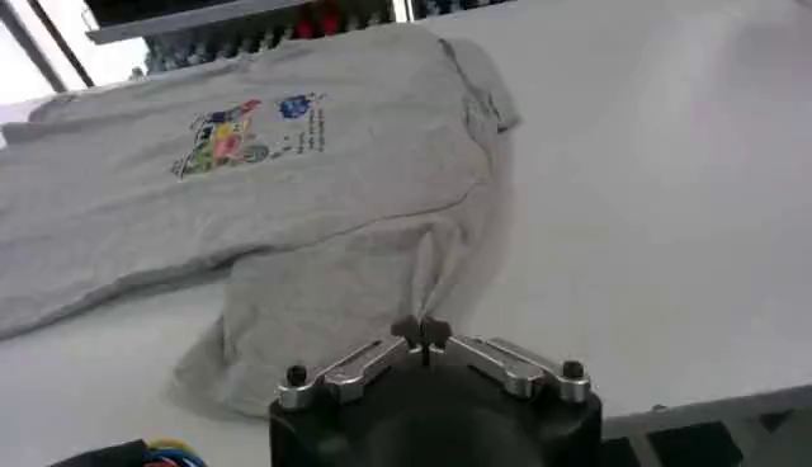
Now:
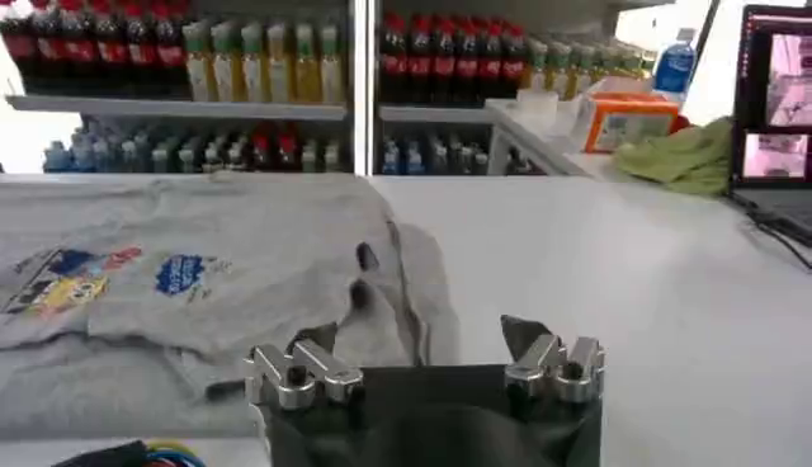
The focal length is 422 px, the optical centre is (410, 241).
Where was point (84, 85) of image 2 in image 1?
[141, 7]
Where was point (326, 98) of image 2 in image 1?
out of view
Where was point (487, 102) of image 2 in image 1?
out of view
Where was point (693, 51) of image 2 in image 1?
out of view
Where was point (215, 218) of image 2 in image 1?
[300, 72]
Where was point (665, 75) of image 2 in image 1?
out of view
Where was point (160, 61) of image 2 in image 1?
out of view
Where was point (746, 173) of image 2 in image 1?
out of view
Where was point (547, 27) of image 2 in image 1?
out of view
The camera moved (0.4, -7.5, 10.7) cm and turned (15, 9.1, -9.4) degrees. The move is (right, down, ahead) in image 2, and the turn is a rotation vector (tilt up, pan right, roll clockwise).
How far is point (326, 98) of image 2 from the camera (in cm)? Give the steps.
Match in image 1: out of view, so can't triangulate
Estimated depth ≈ 121.8 cm
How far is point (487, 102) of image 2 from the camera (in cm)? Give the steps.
Match in image 1: out of view, so can't triangulate
Estimated depth ≈ 109.9 cm
